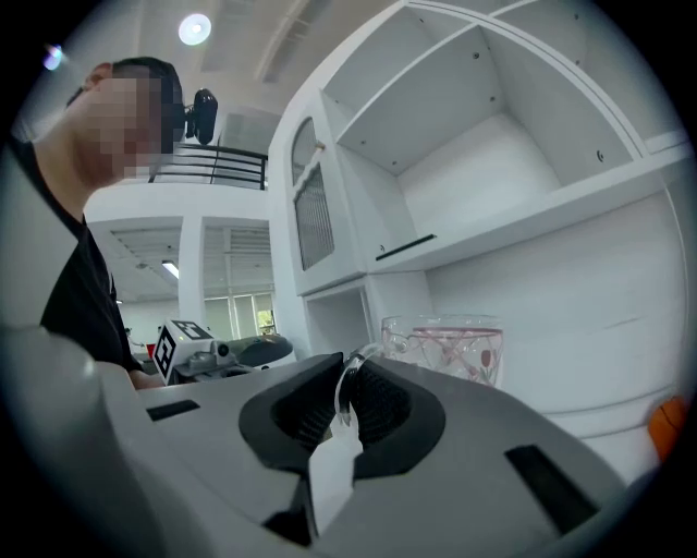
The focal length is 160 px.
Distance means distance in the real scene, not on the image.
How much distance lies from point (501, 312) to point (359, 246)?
0.354 metres

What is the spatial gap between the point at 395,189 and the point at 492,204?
26.1 centimetres

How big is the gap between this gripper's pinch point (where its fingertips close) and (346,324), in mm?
451

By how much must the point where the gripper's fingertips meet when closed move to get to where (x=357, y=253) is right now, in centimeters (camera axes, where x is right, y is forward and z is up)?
(2.1, 17.0, 9.2)

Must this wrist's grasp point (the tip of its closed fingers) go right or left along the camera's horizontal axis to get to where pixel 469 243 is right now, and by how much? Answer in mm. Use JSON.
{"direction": "right", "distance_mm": 163}

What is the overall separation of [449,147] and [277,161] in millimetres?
1916

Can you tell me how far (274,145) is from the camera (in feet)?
5.730

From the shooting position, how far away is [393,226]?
0.374 meters

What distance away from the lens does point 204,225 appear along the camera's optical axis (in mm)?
1398

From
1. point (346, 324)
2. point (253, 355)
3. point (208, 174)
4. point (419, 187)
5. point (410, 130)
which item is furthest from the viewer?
point (208, 174)

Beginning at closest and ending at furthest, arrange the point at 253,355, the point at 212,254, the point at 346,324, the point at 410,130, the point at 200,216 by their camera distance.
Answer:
the point at 410,130 → the point at 346,324 → the point at 253,355 → the point at 200,216 → the point at 212,254

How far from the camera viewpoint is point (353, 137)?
0.314 metres

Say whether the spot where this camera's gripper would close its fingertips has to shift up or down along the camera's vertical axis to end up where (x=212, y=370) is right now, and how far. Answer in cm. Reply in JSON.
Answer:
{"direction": "down", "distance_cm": 6.9}

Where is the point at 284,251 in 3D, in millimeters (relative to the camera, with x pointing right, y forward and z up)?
(-544, 1329, 213)

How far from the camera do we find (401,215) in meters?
0.414

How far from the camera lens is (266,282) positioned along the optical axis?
175.80 inches

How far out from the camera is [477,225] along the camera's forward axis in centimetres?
14.6

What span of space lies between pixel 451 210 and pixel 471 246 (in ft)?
0.727

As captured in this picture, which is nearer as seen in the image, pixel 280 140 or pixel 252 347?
pixel 252 347

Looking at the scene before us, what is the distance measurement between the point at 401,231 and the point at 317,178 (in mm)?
253

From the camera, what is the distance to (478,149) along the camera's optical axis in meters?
0.282

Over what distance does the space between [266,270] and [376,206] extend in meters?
4.047

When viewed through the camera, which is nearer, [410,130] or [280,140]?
[410,130]

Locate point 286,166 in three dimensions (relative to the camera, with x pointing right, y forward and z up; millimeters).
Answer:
(-239, 542, 424)

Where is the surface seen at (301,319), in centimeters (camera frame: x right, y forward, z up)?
(-34.0, 111.8, -30.7)

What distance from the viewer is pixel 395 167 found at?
43.0 centimetres

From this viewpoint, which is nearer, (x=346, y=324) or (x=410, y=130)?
(x=410, y=130)
